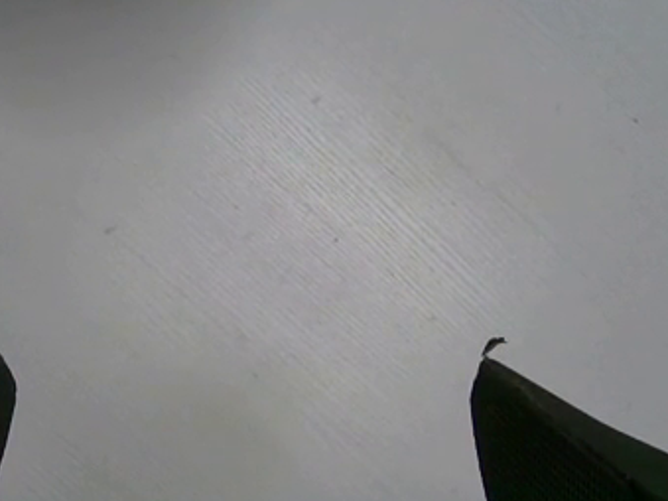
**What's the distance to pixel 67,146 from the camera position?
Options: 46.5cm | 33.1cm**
46.5cm

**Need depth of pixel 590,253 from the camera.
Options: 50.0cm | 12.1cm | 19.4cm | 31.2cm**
50.0cm

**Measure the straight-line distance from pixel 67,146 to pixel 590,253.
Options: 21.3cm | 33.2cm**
33.2cm

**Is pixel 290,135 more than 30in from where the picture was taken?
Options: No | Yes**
No

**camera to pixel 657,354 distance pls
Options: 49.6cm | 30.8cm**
49.6cm

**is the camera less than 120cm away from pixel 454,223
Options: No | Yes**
Yes

